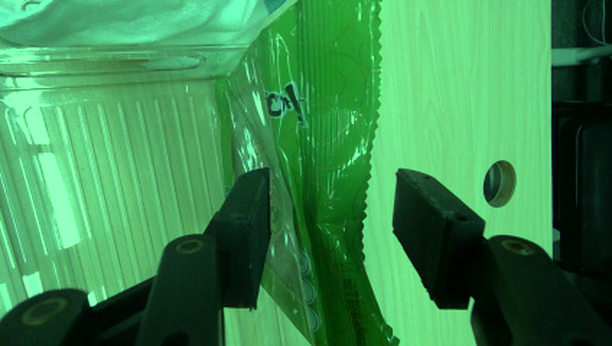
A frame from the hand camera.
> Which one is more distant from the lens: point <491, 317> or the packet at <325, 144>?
The packet at <325, 144>.
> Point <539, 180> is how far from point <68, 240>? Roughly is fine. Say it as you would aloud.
Seventeen inches.
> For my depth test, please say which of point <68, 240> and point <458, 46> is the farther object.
Point <458, 46>.
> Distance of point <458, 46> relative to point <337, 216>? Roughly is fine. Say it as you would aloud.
Ten inches.
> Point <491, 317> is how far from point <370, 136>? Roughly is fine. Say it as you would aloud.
Two inches.
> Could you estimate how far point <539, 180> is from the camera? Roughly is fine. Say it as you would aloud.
Thirteen inches.
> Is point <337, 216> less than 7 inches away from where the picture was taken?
Yes.
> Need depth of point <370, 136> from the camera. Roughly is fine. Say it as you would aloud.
Three inches.
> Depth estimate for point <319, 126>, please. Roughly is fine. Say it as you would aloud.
Three inches.
